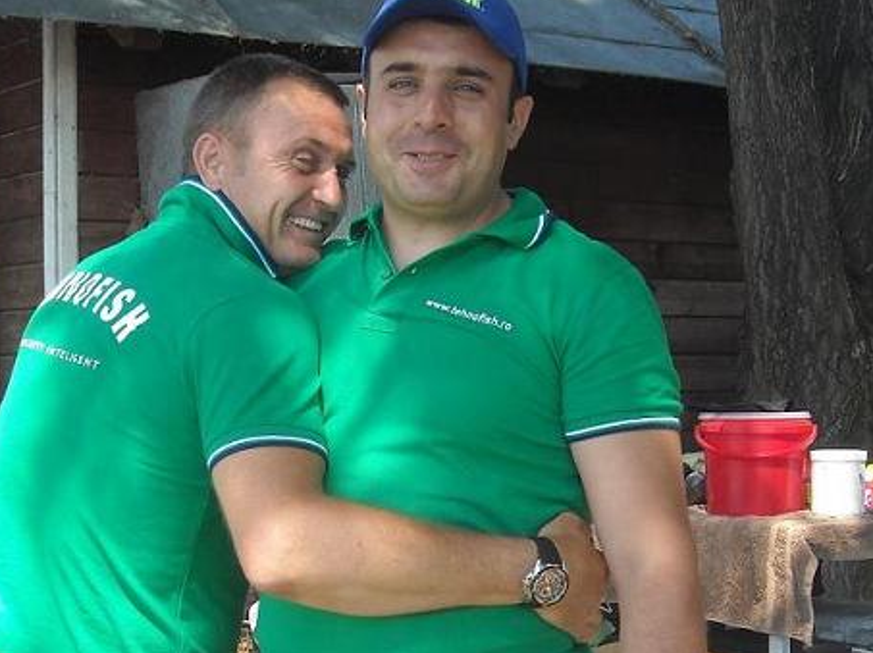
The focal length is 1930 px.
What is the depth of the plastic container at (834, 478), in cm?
452.6
